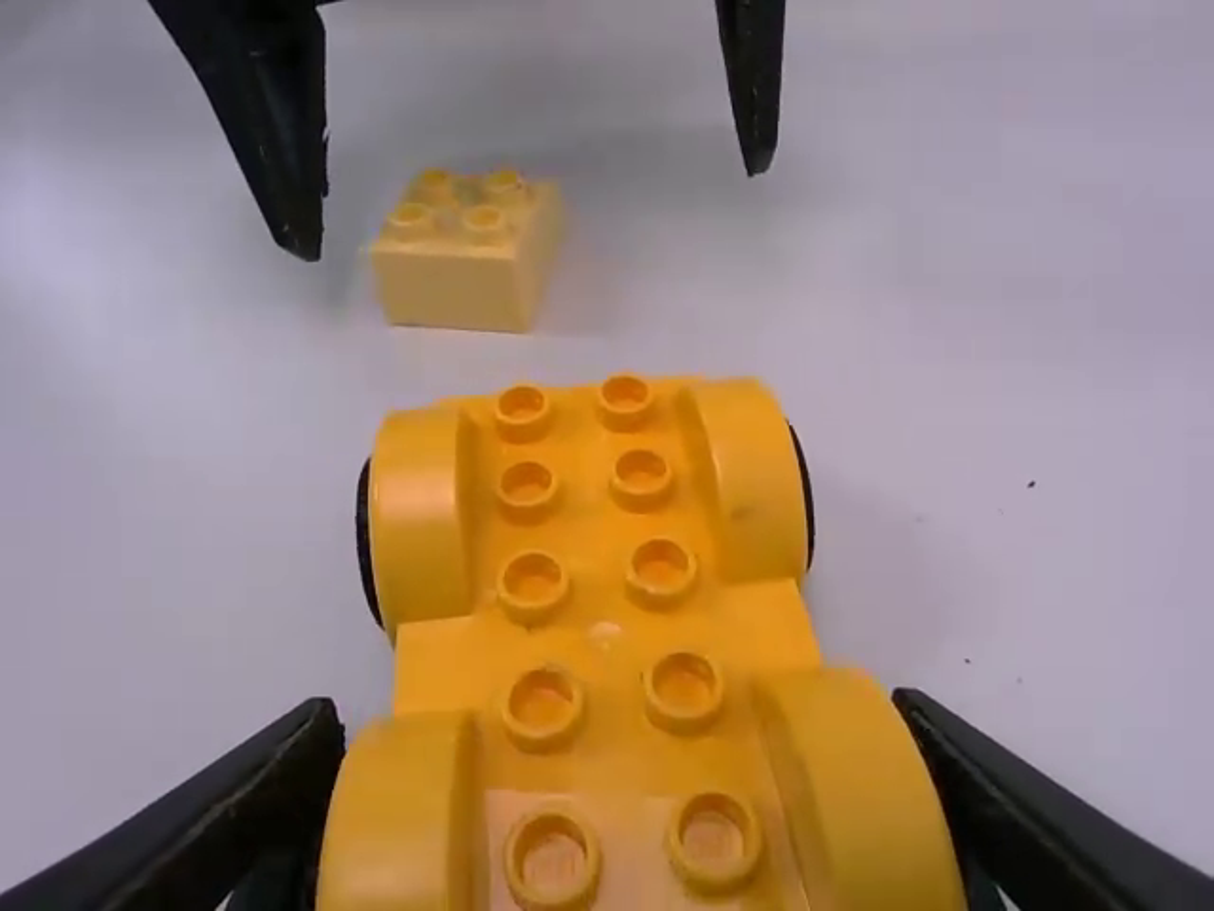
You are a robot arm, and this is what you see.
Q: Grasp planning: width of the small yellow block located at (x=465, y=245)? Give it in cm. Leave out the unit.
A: 4.2
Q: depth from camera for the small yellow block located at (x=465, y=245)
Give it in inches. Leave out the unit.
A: 6.1
